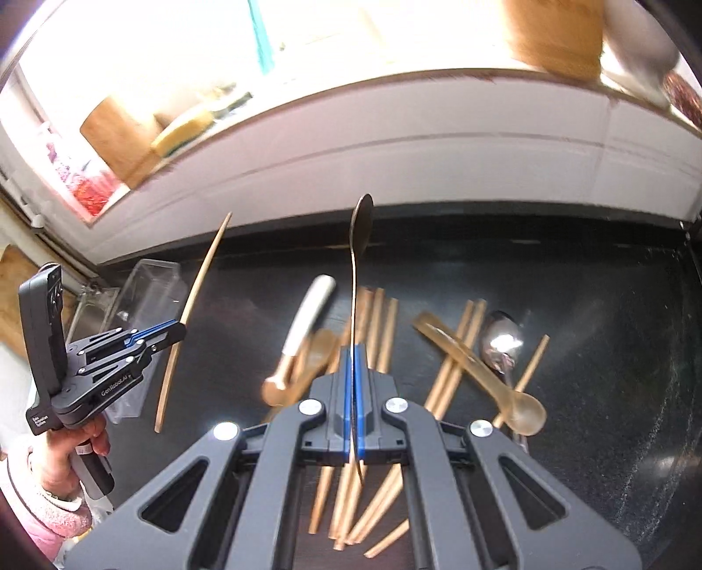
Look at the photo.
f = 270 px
More than 80 mm between the camera and the gold spoon near [361, 224]? Yes or no?
Answer: yes
Looking at this photo, what's the depth of the steel spoon near [500, 342]?
Answer: around 193 mm
In terms of distance to the camera, which is greater: the surface at [459, 72] or the surface at [308, 222]?
Answer: the surface at [308, 222]
What's the z-distance of the surface at [370, 258] from the camera?
Answer: around 290 mm
Compare the depth of the surface at [195, 369] and the surface at [339, 411]; which is closer to the camera?
Answer: the surface at [339, 411]
